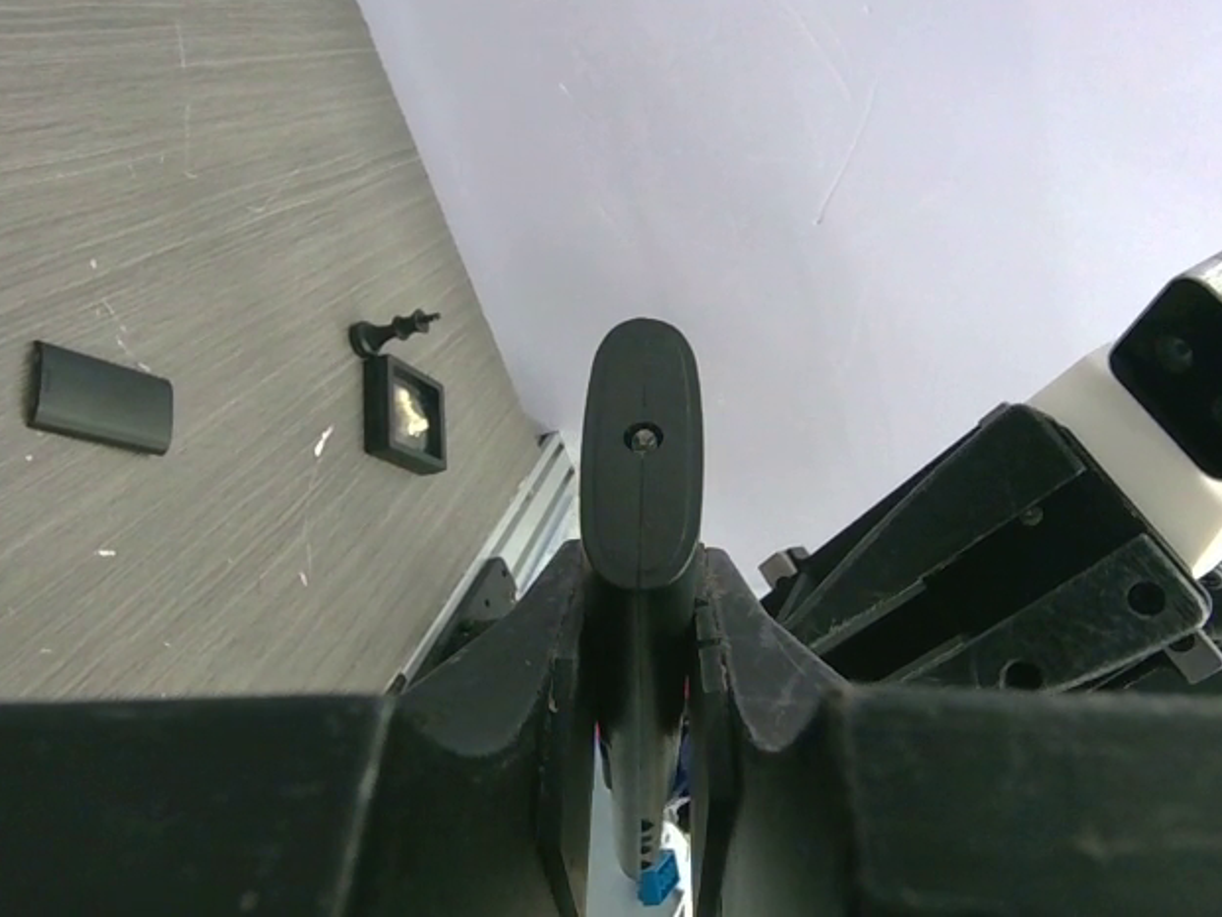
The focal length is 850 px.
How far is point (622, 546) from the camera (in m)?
0.10
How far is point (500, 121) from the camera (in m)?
0.73
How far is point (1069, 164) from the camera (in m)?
0.69
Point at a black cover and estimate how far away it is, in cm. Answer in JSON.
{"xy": [103, 404], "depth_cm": 38.1}
